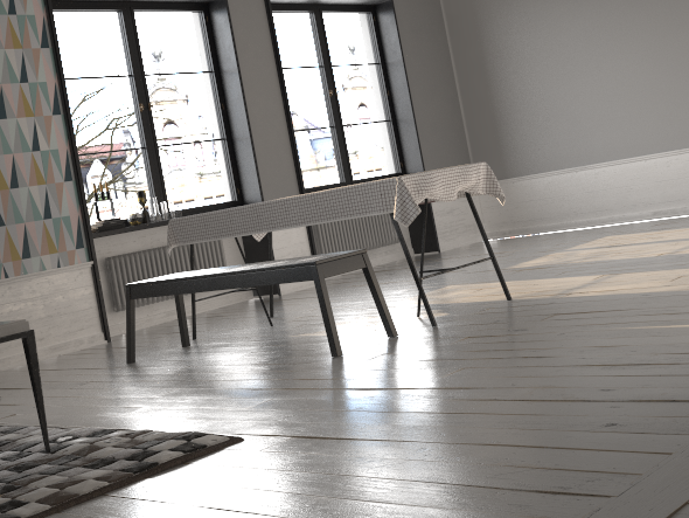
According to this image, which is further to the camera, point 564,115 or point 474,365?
point 564,115

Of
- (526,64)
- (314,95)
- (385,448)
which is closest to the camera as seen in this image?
(385,448)

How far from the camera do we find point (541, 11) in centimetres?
1027

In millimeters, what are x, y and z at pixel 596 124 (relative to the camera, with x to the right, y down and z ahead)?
(2411, -1301, 10112)

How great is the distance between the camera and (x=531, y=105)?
1052 centimetres

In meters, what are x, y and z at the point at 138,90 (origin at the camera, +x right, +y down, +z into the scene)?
(-1.64, -1.34, 8.08)

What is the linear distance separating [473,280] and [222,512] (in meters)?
4.79

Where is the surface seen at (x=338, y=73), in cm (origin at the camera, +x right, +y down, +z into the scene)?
(-35, -1034, 5713)

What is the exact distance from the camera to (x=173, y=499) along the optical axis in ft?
9.49

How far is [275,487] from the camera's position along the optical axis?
2.86m

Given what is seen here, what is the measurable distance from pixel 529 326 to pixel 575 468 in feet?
7.49

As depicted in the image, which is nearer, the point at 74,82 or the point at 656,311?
the point at 656,311

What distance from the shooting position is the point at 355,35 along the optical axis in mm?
58592

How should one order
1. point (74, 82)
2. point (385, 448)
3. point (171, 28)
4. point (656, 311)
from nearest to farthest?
point (385, 448)
point (656, 311)
point (74, 82)
point (171, 28)

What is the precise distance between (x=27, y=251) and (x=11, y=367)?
79 cm

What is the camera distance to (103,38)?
4533cm

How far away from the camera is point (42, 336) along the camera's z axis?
7.04 metres

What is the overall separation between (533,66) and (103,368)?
6106 mm

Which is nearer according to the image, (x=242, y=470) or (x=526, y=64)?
(x=242, y=470)

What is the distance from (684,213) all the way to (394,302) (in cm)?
408

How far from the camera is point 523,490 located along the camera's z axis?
2485mm

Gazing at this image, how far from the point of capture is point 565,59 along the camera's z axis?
10194 millimetres

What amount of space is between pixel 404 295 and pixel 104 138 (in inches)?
1566
